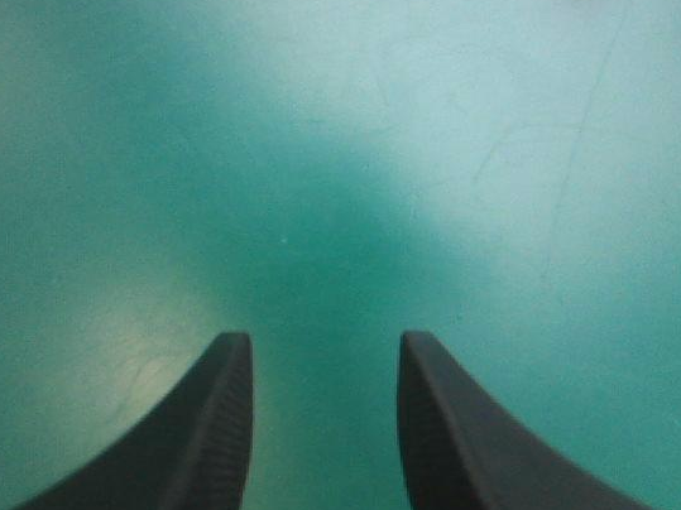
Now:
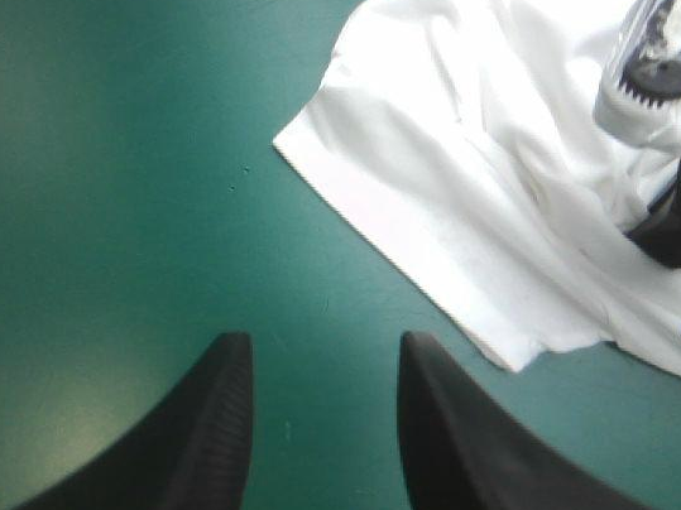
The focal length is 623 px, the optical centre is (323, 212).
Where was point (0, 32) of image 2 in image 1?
out of view
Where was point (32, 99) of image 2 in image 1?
out of view
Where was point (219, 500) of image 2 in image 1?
on the gripper
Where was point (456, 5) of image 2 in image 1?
out of view
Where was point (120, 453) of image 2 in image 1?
on the gripper
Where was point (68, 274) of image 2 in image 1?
out of view
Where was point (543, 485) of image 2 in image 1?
on the gripper
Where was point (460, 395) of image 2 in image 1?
on the gripper
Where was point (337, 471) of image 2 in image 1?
out of view
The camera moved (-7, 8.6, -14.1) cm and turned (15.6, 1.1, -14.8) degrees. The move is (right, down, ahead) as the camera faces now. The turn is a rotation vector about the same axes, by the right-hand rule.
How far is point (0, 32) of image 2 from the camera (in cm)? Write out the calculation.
Match in image 1: out of view, so can't triangulate
Estimated depth ≈ 38.6 cm
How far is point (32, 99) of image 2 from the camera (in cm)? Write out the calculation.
Match in image 1: out of view, so can't triangulate
Estimated depth ≈ 37.7 cm
